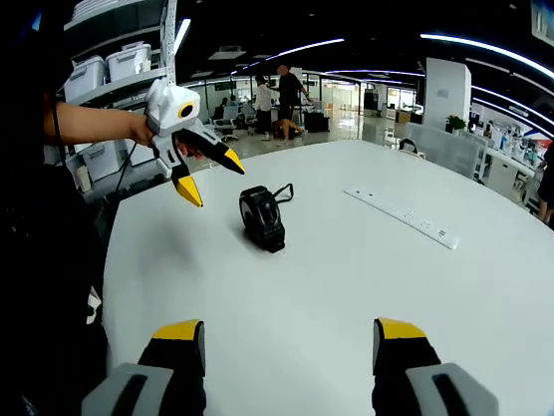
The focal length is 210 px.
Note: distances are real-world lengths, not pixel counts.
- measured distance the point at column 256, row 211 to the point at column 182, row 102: 19.8 centimeters.
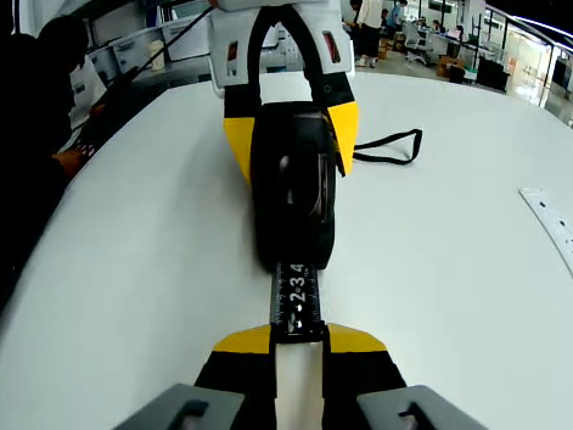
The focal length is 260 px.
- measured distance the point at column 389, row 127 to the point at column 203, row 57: 112.6 centimeters.
